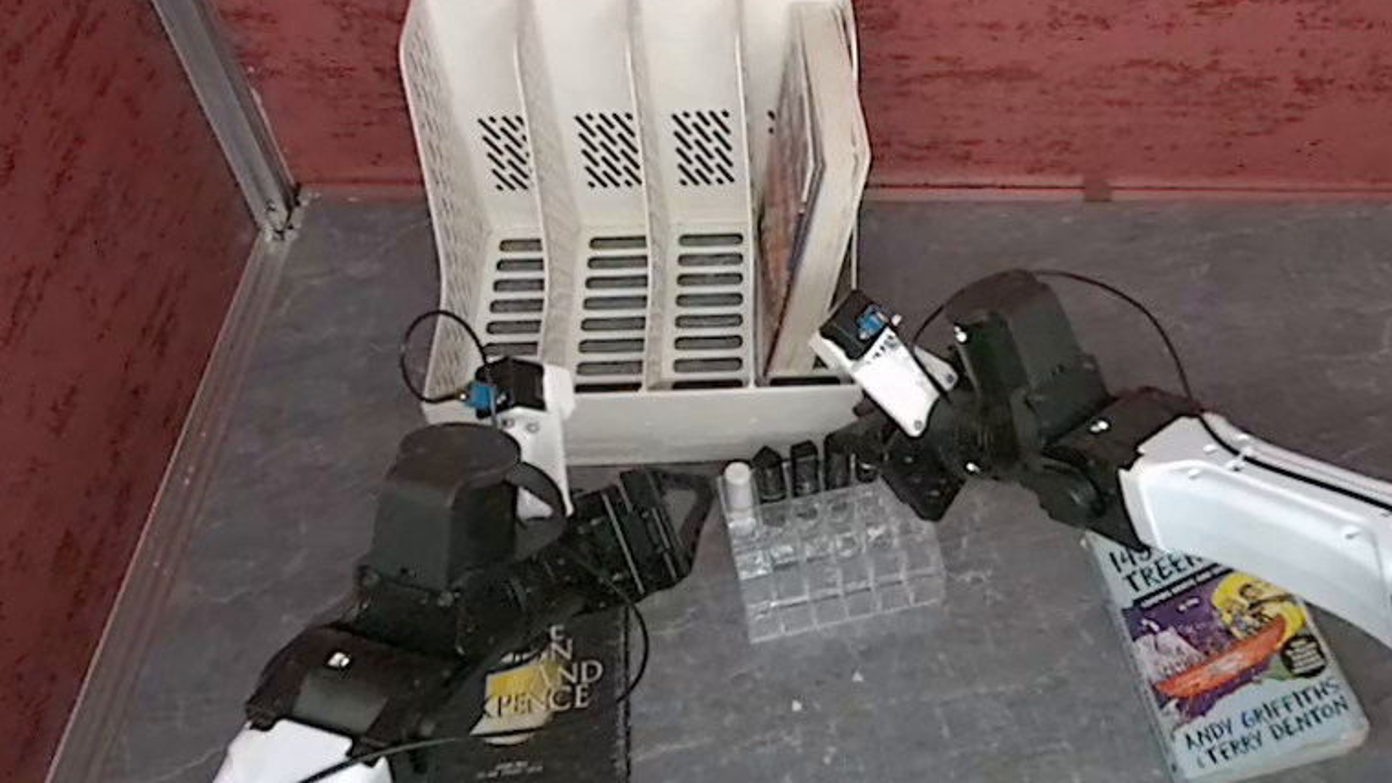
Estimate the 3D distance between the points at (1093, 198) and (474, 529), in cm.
80.9
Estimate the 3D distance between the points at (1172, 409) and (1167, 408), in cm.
0.3
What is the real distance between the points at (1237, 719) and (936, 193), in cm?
57.3
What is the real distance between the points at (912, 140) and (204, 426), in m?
0.667
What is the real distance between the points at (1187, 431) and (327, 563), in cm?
66.4
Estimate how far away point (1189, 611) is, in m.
0.947
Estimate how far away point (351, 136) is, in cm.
122.9
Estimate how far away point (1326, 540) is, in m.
0.576
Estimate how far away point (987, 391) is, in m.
0.766
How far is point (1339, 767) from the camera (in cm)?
89.9
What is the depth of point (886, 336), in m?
0.805
